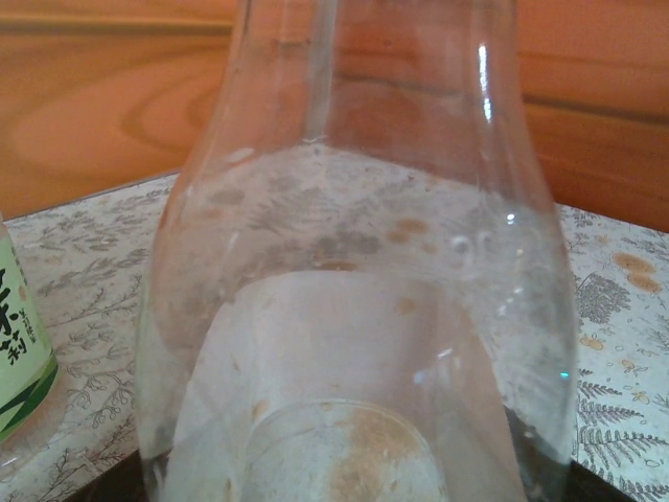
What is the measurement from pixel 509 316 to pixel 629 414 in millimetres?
100

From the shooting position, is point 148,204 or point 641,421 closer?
point 641,421

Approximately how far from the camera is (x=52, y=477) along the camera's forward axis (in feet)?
0.670

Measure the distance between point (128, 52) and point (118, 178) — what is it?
0.165 m

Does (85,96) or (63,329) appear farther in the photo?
(85,96)

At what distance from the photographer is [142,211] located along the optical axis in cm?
46.7

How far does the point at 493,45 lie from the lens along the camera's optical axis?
57.4 centimetres

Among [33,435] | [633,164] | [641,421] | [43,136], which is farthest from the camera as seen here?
[633,164]

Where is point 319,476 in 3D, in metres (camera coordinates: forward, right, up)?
(0.213, -0.008, -0.119)

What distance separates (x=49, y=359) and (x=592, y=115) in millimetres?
652

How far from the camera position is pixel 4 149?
1.471ft

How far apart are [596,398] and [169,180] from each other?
1.727ft

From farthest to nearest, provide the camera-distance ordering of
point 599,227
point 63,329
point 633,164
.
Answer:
point 633,164
point 599,227
point 63,329

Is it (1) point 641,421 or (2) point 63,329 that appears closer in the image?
(1) point 641,421

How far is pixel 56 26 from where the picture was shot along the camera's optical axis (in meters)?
0.451

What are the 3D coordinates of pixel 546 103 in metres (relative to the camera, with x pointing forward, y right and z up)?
(0.578, 0.301, 0.210)

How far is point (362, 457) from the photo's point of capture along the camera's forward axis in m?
0.225

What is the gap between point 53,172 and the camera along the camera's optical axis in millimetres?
496

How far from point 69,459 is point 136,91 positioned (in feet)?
1.586

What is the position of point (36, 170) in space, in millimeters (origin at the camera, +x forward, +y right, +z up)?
(480, -356, 94)

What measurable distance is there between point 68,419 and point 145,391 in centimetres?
4.2

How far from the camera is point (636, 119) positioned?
1.728ft

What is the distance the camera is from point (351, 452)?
8.96 inches
